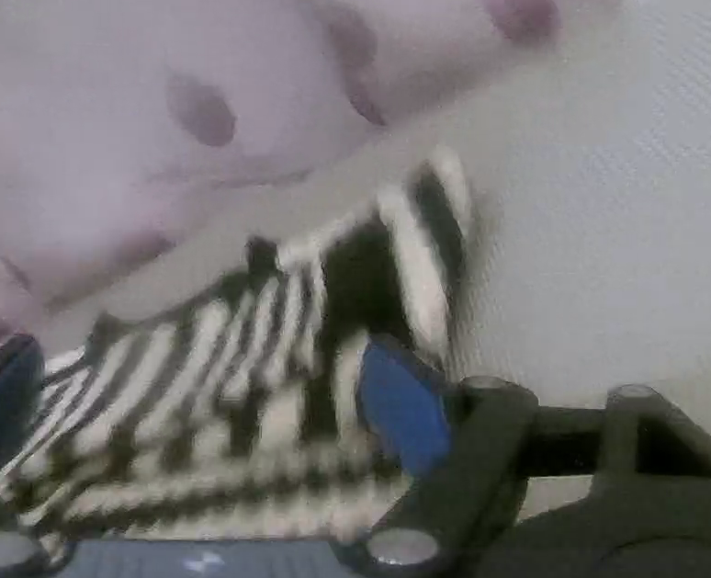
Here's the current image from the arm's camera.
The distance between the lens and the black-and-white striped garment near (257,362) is 36.6 centimetres.
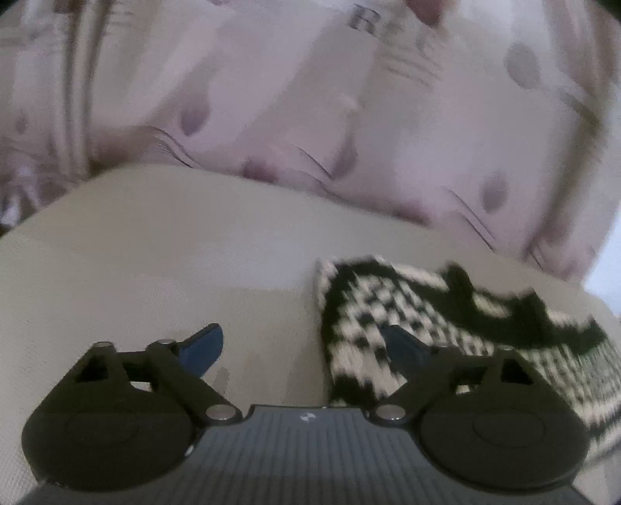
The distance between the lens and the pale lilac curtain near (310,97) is 37.5 centimetres.
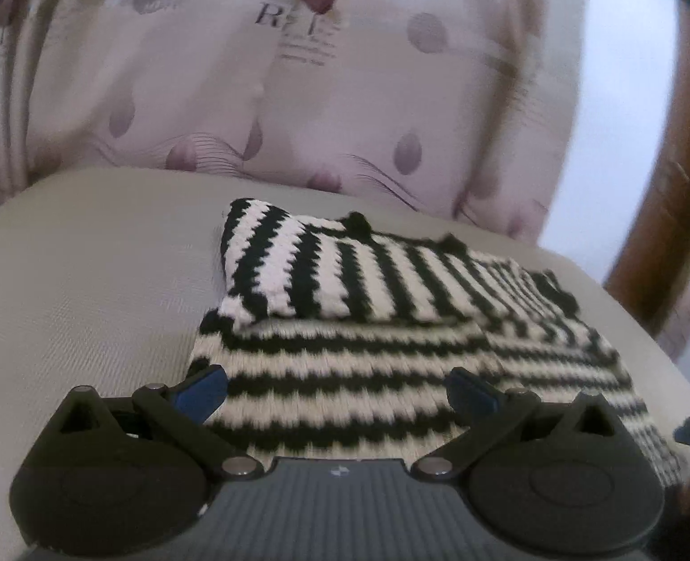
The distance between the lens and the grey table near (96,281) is 21.6 centimetres.
